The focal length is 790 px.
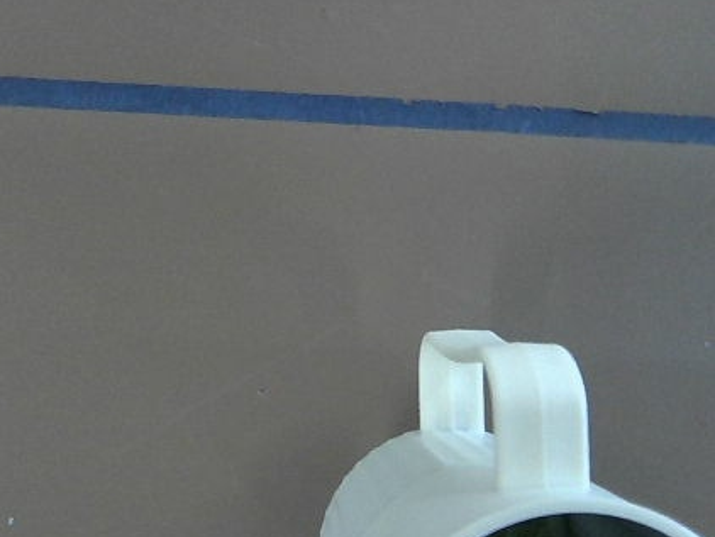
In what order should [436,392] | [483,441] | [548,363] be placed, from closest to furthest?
[548,363] < [483,441] < [436,392]

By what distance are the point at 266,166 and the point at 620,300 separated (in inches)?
5.15

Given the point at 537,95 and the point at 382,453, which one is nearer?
the point at 382,453

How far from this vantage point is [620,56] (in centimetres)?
28.4

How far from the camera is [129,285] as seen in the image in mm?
259

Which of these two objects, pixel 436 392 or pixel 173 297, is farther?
pixel 173 297

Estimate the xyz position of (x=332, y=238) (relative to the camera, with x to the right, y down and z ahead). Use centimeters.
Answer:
(-0.8, -1.0, 26.8)

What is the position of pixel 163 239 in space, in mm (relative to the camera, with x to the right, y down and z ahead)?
(-65, -10, 261)

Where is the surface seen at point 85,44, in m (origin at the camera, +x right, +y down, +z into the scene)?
(-0.091, -0.075, 0.260)

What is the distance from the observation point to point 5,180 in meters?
0.255

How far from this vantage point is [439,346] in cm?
23.7

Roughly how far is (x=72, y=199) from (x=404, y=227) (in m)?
0.112

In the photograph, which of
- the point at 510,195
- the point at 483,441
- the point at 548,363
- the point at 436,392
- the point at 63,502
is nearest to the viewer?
the point at 548,363

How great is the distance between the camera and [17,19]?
0.845ft

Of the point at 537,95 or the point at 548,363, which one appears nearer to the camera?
the point at 548,363

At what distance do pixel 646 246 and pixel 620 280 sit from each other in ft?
0.049

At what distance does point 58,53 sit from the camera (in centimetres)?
25.9

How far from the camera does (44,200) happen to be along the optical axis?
0.841ft

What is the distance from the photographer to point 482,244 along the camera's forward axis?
0.902 feet

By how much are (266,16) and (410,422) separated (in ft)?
0.482

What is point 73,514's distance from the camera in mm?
253

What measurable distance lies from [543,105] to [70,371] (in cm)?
18.5

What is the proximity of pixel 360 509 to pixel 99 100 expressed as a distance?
15.8 centimetres
